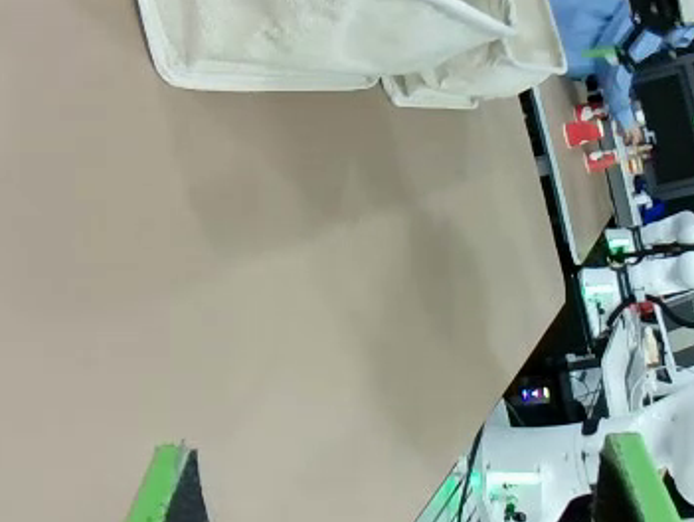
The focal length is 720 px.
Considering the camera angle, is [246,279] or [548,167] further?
[548,167]

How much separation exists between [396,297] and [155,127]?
0.893 ft

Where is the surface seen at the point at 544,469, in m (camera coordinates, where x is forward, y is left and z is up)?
(0.982, -0.283, -0.303)

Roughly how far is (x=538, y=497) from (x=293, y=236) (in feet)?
2.370

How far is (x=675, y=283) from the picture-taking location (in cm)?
200.5

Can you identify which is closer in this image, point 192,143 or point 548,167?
point 192,143

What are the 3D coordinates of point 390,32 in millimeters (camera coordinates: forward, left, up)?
(381, -23, 126)

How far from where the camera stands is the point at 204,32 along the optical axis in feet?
1.127

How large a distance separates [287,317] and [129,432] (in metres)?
0.147

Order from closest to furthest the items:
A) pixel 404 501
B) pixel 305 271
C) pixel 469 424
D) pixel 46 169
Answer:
pixel 46 169 → pixel 305 271 → pixel 404 501 → pixel 469 424

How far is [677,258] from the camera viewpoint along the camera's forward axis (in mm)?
2003

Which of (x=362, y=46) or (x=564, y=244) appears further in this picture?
(x=564, y=244)

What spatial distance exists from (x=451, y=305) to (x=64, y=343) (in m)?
0.449

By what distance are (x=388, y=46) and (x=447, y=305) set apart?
0.303m

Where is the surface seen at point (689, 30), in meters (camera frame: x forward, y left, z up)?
(0.611, -0.326, 0.223)

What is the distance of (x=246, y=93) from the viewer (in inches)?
16.76

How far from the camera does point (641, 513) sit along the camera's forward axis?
0.106m

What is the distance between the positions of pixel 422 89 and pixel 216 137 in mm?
288

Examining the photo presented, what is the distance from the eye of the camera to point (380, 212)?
562mm

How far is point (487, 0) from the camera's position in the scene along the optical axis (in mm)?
537

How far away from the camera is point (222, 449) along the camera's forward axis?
0.344 meters

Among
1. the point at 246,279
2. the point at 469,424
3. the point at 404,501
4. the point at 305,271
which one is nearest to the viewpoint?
the point at 246,279

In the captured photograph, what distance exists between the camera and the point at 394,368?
1.746 feet
